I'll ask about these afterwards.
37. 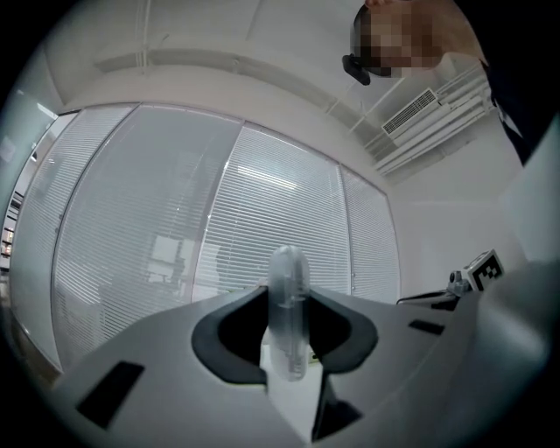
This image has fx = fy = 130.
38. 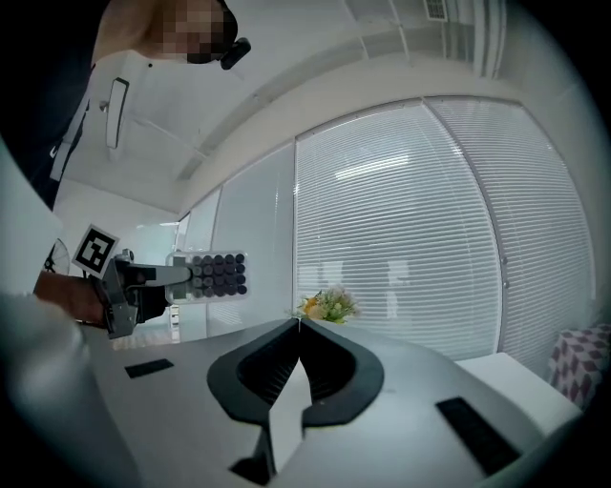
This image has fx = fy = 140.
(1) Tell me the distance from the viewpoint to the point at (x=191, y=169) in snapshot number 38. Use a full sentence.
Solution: The range from the camera to the point at (x=191, y=169) in snapshot number 38 is 88.3 inches.
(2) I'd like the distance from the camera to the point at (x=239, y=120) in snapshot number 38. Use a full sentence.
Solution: The point at (x=239, y=120) in snapshot number 38 has a depth from the camera of 63.0 inches.
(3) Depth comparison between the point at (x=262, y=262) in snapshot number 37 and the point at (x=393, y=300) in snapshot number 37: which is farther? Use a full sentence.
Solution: In terms of distance to the camera, between the point at (x=262, y=262) in snapshot number 37 and the point at (x=393, y=300) in snapshot number 37 the larger belongs to the point at (x=393, y=300) in snapshot number 37.
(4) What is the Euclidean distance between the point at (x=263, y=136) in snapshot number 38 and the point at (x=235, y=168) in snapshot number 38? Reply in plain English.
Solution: Straight-line distance, the point at (x=263, y=136) in snapshot number 38 to the point at (x=235, y=168) in snapshot number 38: 18.1 inches.
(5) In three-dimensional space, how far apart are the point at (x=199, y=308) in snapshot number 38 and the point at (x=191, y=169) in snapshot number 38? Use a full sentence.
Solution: The direct distance between the point at (x=199, y=308) in snapshot number 38 and the point at (x=191, y=169) in snapshot number 38 works out to 105.6 inches.
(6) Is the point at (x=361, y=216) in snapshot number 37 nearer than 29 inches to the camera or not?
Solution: Nope
